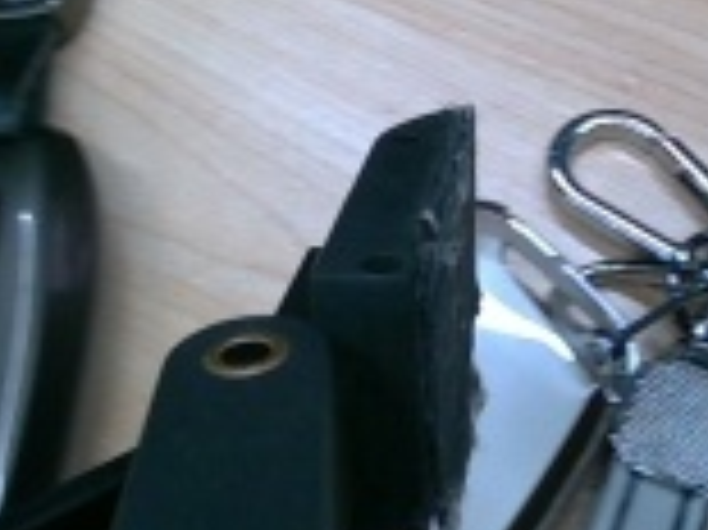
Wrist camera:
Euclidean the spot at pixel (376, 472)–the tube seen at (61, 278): not in frame
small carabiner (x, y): (664, 230)
